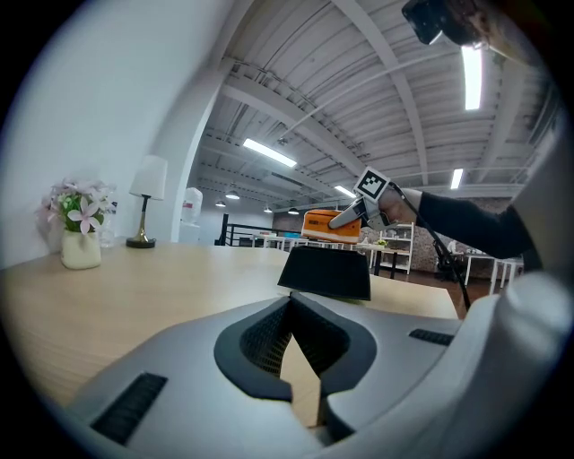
Prompt: Hey, which is nearer the camera, the container at (x=326, y=272) or the tissue pack at (x=317, y=225)?
Response: the container

Prompt: What's the range from the camera to point (x=230, y=264)?
Response: 0.44 metres

Prompt: Range to point (x=247, y=124)?
Response: 2.13 metres

